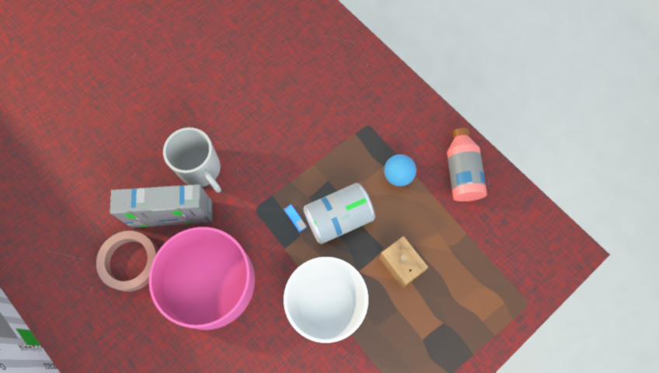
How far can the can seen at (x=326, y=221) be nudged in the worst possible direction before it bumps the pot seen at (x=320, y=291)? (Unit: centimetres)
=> 3
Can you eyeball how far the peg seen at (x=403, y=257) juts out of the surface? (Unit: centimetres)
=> 4
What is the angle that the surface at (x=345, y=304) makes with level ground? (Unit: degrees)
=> 0
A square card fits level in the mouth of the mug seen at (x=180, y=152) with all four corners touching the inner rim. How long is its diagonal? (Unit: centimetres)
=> 8
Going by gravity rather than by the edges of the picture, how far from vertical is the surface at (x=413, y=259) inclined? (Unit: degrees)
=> 90
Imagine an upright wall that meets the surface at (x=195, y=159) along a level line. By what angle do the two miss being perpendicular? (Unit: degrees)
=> 0
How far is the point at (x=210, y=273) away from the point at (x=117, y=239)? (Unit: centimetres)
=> 18
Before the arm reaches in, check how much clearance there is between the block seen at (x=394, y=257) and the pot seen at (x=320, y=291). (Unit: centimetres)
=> 6
